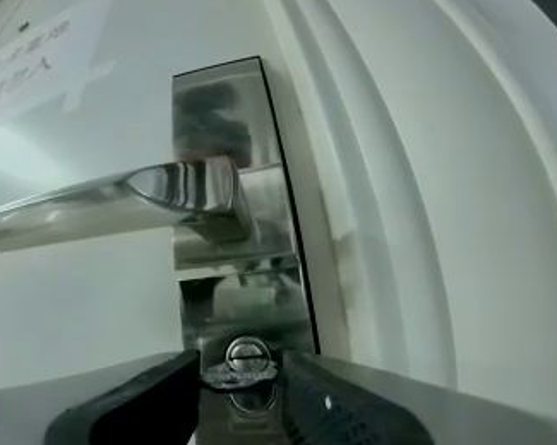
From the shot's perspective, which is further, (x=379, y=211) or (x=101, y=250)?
(x=101, y=250)

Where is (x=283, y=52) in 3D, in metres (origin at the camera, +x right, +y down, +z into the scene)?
(0.008, -0.123, 0.170)

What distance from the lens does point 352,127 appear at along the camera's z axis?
117mm

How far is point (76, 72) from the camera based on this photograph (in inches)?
7.33

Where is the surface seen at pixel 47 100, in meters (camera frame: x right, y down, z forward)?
(-0.223, -0.126, 0.179)

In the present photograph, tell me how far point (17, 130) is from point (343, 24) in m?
0.300

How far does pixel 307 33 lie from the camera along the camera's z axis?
13.8 centimetres

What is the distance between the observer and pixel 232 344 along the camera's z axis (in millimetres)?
109

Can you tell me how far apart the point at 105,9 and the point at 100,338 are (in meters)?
0.370

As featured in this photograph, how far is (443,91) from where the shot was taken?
4.25 inches

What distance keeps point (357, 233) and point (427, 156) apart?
45 mm

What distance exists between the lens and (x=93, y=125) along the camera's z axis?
163 millimetres

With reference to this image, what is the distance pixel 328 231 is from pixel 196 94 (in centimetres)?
12.5

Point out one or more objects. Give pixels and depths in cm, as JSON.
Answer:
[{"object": "handle", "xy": [86, 204], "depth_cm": 7.6}, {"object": "plate", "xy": [228, 134], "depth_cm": 14.6}, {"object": "small key", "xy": [239, 363], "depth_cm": 10.6}]

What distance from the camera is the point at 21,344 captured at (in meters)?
0.115

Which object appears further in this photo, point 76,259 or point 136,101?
point 136,101

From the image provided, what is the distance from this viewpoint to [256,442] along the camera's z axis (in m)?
0.097
